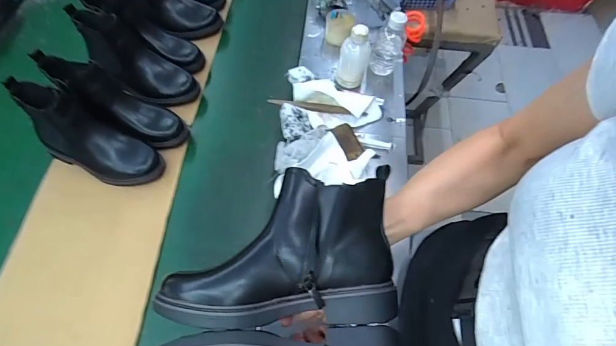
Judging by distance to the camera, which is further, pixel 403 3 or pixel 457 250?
pixel 403 3

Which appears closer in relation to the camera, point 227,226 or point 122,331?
point 122,331

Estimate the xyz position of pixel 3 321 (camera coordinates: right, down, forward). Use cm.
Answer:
(-46.1, 22.5, 51.5)

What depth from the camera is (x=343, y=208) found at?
1.206ft

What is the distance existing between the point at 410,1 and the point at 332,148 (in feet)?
1.88

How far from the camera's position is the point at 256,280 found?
0.35 metres

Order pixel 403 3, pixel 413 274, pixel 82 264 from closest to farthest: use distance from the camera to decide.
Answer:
pixel 413 274
pixel 82 264
pixel 403 3

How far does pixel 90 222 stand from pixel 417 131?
56.85 inches

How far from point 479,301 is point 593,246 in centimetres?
14.8

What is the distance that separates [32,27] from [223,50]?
1.754 ft

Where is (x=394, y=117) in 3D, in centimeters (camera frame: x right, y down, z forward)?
(17.8, -11.4, 73.4)

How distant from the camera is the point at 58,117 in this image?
566 millimetres

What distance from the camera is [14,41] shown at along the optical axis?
0.88 metres

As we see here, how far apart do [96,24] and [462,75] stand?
3.432 ft

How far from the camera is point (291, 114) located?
65.6 centimetres

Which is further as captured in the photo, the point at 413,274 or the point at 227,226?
the point at 227,226

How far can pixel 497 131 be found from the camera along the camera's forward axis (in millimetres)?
391

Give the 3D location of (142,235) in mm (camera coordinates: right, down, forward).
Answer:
(-287, 108, 599)

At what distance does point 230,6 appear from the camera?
0.94 meters

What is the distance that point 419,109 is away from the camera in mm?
1689

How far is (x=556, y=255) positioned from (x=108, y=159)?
66.9 centimetres

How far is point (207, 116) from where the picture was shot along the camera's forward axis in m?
0.76

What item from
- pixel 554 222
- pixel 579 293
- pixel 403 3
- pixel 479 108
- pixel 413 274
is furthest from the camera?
pixel 479 108
